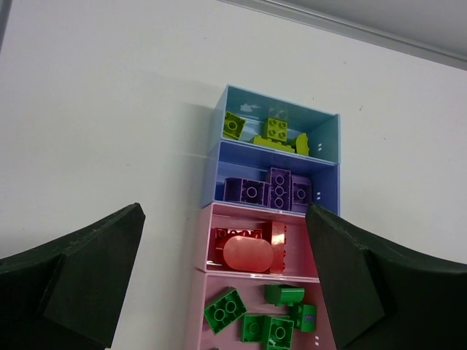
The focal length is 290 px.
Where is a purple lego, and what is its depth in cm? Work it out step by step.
Pixel: (241, 189)
Edges: (224, 188), (268, 194)
Size in the image = sqrt((268 - 224)^2 + (194 - 188)^2) = 44 px
Real size: about 5.8 cm
Distance = focal length * real size / size in the image = 290 * 5.8 / 44 = 38.2 cm
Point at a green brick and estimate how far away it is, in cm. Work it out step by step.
Pixel: (228, 308)
Edges: (207, 322), (240, 298)
Size in the image = sqrt((240 - 207)^2 + (322 - 298)^2) = 41 px
Real size: about 4.7 cm
Distance = focal length * real size / size in the image = 290 * 4.7 / 41 = 33.2 cm
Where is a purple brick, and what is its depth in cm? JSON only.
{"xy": [278, 176], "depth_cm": 40.1}
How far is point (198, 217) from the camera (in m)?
0.38
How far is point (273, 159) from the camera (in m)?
0.38
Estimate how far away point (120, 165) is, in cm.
35.9
